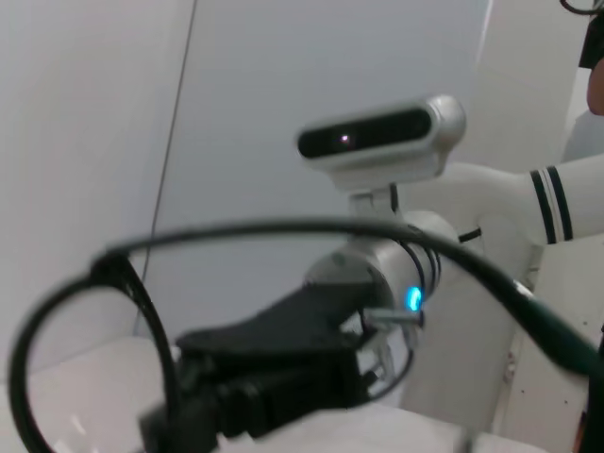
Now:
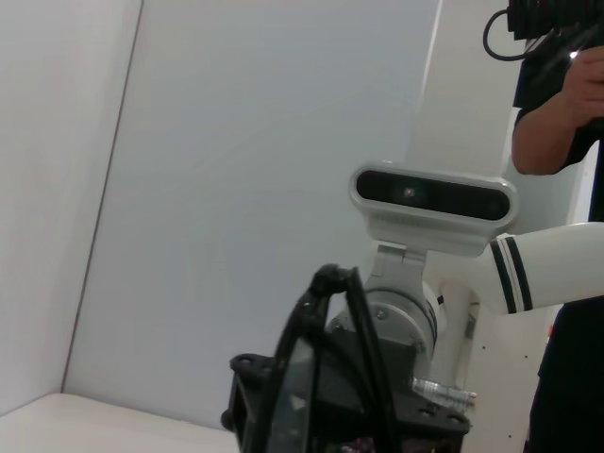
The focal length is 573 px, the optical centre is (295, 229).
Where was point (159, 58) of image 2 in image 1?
[220, 17]
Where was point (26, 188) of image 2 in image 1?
[100, 142]
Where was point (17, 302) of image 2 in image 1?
[93, 248]
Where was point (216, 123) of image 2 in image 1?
[274, 80]
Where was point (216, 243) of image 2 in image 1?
[274, 197]
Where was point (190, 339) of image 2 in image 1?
[249, 289]
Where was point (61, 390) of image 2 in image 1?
[132, 333]
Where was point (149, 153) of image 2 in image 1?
[210, 110]
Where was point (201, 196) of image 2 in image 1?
[260, 152]
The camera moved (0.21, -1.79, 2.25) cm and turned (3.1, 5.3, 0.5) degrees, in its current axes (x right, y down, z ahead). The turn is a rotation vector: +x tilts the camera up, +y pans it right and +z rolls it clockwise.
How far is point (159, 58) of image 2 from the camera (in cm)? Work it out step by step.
Same point in image 1: (220, 17)
Lens distortion: small
Corrected for the turn = (220, 17) rotated by (-3.1, -5.3, -0.5) degrees = (165, 49)
Shift in y = 49 - 58 = -9 px, too small to triangulate
Depth by eye ≈ 77.1 cm
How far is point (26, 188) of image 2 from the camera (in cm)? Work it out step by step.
Same point in image 1: (100, 142)
Lens distortion: small
Corrected for the turn = (100, 142) rotated by (-3.1, -5.3, -0.5) degrees = (40, 173)
Shift in y = 173 - 188 = -15 px
Pixels from centre = 173 - 229 = -56 px
Depth = (focal length · move down - pixels from centre · move ahead) / shift = (573 · (-1.79) - (-56) · 2.25) / (-15) = (-1025.67 - (-126)) / (-15) = -899.67 / (-15) = 60.0 cm
